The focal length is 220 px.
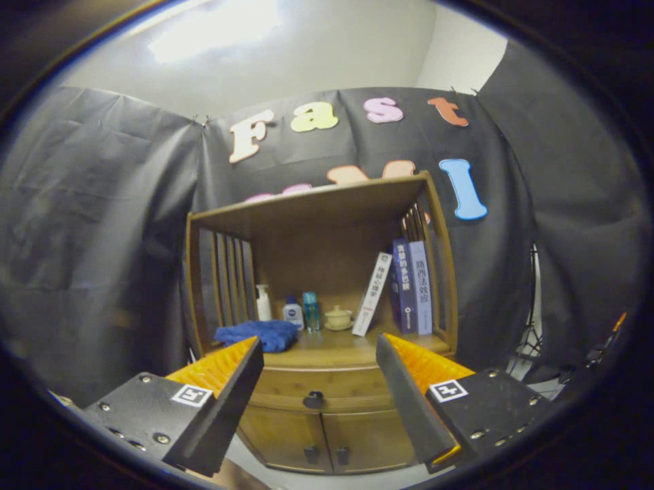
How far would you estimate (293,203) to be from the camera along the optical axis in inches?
18.37

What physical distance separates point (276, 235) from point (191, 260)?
0.340 m

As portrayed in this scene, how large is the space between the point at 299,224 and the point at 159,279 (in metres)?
0.593

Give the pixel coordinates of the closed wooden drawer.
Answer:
(315, 387)

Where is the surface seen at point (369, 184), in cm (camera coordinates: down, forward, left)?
(-13.4, 41.1, -8.2)

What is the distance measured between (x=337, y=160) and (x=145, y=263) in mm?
871

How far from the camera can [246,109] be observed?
1027 millimetres

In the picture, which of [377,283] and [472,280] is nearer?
[377,283]

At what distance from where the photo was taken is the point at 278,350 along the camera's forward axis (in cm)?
43.6

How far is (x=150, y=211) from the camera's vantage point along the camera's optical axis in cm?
65.7

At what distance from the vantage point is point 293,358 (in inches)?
16.14

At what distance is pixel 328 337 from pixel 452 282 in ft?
1.174

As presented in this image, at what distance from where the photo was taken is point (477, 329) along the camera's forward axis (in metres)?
0.661

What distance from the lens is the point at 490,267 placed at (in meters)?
0.694

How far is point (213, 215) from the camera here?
46.1 centimetres

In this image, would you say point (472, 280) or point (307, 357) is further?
point (472, 280)

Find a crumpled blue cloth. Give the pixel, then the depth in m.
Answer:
(277, 335), 0.447 m

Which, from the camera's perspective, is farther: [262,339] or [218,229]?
[218,229]

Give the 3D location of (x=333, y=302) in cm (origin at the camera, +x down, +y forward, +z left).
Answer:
(21.7, 71.2, -2.2)

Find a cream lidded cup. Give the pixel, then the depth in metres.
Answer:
(338, 317), 0.592 metres

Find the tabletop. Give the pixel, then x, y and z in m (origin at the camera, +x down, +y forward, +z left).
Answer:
(329, 350), at (0.270, 0.445, -0.007)
